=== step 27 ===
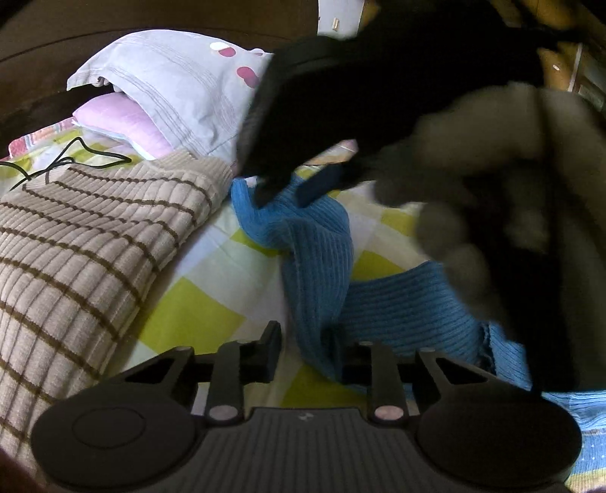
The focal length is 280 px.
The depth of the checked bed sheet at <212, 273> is 194 mm.
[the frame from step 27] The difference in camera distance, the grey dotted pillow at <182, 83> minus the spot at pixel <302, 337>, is 99 mm.
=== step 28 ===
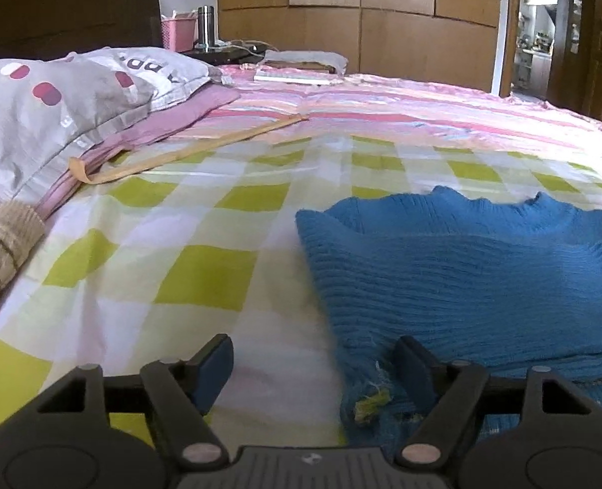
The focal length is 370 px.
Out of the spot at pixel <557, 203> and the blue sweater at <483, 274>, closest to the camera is the blue sweater at <483, 274>.
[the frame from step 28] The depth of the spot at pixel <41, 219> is 252 mm.
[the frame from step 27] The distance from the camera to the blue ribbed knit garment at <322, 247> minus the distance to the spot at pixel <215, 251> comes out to -36 mm.
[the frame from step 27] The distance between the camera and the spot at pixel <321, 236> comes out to 178 mm.
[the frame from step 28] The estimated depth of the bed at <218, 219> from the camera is 276 mm.
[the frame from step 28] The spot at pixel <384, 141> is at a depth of 474 mm.
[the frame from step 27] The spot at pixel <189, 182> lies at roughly 203 mm from the camera.
